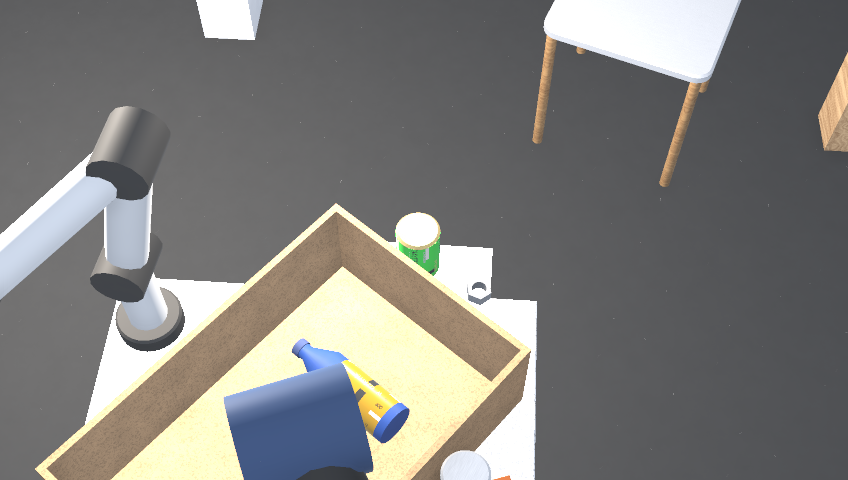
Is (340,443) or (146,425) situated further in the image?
(146,425)

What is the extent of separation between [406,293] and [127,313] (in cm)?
44.9

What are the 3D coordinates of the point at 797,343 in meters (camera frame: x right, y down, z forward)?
(0.952, 0.264, 2.777)

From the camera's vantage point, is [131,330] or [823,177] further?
[823,177]

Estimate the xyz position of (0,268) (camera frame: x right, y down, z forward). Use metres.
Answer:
(-0.558, 0.038, 1.435)

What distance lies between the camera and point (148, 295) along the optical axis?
5.597ft

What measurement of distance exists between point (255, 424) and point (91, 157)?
2.262ft

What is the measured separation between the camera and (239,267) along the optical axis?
2.90 metres

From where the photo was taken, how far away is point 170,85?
3.25 metres

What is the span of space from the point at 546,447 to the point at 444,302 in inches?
41.36

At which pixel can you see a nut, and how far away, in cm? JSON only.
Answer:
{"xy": [478, 297], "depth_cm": 183.2}

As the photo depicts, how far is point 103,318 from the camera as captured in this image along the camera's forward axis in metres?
2.81

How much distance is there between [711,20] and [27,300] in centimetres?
190.5

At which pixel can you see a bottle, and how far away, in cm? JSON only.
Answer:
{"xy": [368, 392], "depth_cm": 168.0}

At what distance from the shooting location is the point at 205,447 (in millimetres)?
1702

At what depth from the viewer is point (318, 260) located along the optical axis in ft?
5.90

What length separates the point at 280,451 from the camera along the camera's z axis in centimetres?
80.6

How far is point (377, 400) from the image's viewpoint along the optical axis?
167.2 centimetres

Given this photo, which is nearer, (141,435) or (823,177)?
(141,435)
